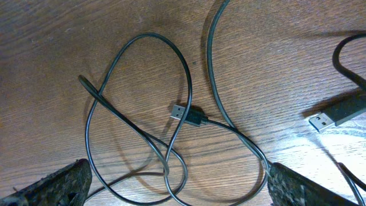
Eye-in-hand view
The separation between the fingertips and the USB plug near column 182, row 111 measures three inches.
